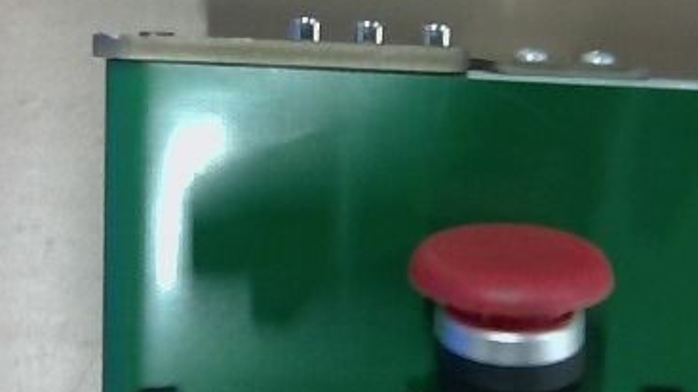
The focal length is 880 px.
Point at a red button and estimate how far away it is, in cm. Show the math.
Pixel: (504, 276)
Edges: (411, 276), (613, 276)
Apparent span = 613 − 411 = 202 px
True span ≈ 4.3 cm
Depth = focal length × true span / apparent span = 880 × 4.3 / 202 = 18.7 cm
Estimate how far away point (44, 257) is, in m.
0.27
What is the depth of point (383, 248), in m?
0.20
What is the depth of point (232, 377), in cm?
19.9
